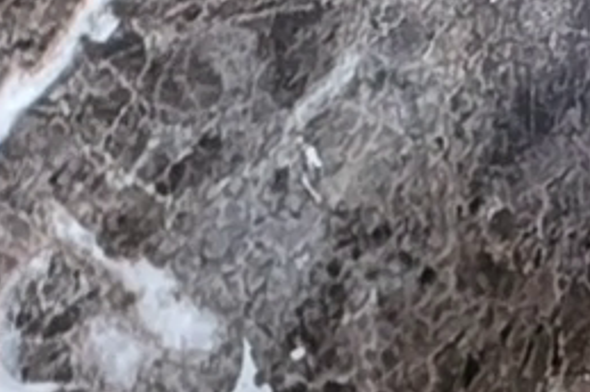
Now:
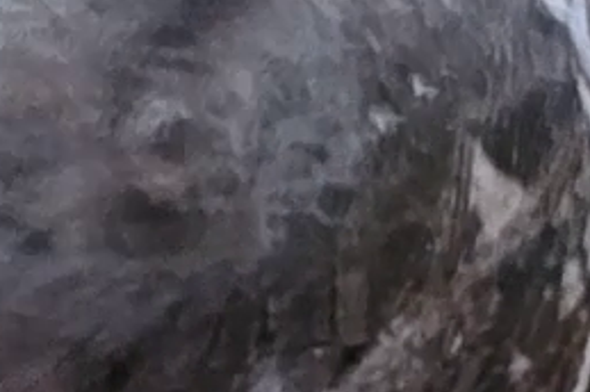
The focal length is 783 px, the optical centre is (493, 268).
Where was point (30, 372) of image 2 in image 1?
[419, 359]
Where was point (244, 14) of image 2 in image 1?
[539, 147]
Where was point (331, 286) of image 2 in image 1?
out of view
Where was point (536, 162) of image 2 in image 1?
out of view
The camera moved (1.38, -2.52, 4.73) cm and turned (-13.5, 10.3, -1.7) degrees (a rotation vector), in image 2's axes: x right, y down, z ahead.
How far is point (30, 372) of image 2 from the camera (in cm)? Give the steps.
Match in image 1: (419, 359)
Lens distortion: too large to triangulate
Estimated depth ≈ 6.9 cm
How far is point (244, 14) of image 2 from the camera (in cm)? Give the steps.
Match in image 1: (539, 147)
Lens distortion: too large to triangulate
Estimated depth ≈ 8.5 cm
